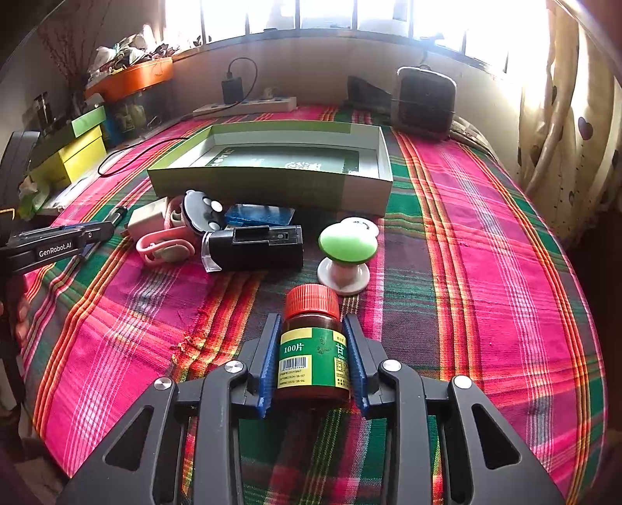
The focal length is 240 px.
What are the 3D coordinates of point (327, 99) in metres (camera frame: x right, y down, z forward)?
(0.046, -0.417, 0.516)

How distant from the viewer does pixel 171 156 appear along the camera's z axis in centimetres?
23.1

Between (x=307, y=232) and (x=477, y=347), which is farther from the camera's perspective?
(x=307, y=232)

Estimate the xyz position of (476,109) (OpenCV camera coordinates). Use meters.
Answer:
(0.435, -0.395, 0.415)

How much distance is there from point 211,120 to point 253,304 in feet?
1.718

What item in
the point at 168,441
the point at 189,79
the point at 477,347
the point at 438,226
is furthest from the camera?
the point at 189,79

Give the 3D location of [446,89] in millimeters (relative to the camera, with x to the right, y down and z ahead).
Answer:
(237, -297, 283)

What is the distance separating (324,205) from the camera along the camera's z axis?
0.655 ft

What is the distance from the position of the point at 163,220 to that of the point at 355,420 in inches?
7.90

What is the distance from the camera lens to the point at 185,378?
10.7 centimetres

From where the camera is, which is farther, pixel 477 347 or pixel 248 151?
pixel 248 151

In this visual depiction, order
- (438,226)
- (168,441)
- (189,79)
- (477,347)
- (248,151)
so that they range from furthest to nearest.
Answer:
(189,79) > (248,151) > (438,226) > (477,347) > (168,441)

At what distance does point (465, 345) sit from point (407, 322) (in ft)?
0.139

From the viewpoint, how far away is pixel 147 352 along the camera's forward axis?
0.113m

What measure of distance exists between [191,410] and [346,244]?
10.9 centimetres

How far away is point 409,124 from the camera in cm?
35.5

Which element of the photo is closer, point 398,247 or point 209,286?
point 209,286

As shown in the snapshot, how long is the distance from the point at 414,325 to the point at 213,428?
0.119 metres

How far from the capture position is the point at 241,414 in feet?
0.208

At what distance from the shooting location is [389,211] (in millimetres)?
202

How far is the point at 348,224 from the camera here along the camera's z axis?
160mm

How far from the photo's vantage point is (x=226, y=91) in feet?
1.473

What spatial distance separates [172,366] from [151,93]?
2.367ft
